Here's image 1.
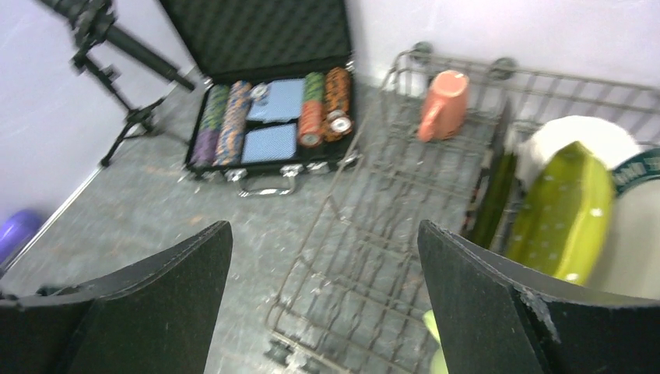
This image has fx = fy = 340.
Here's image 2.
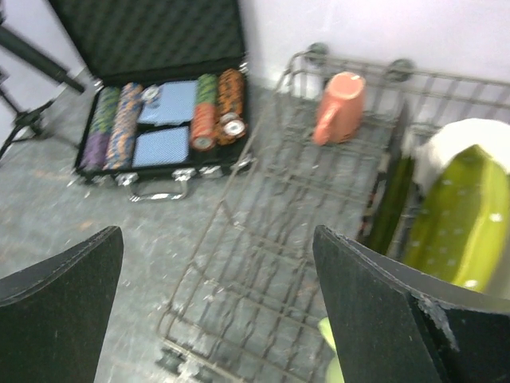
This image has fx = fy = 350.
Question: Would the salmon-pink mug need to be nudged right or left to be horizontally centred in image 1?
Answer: left

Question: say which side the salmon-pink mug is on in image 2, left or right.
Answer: right

